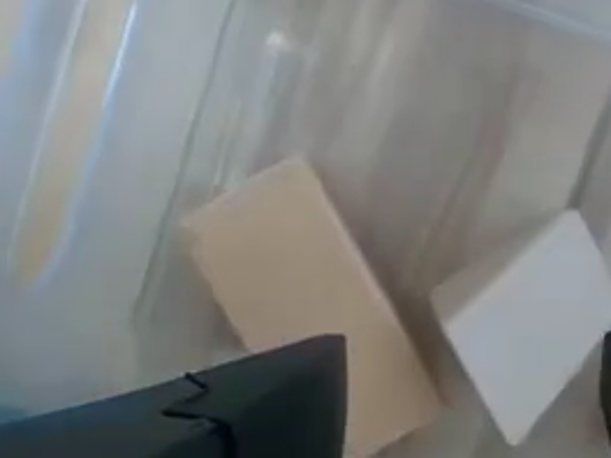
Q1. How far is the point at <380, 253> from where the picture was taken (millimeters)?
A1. 186 mm

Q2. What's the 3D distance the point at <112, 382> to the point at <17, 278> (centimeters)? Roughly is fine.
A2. 3 cm

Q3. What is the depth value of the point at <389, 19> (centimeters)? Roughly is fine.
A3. 18 cm

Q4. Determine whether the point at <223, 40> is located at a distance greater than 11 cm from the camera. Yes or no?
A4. yes

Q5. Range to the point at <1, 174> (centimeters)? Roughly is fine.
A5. 19 cm

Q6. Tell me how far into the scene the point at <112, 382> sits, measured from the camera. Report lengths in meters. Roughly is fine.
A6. 0.19 m

